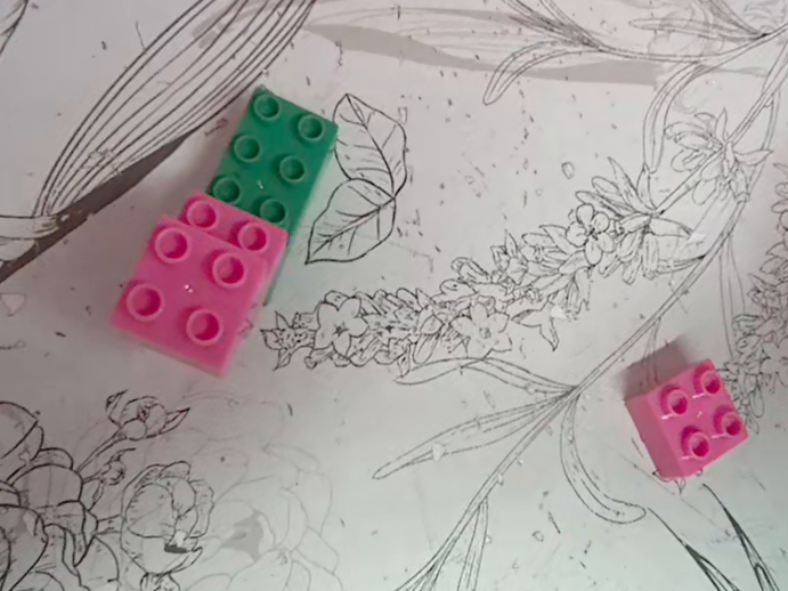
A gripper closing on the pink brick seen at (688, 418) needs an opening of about 0.036 meters.
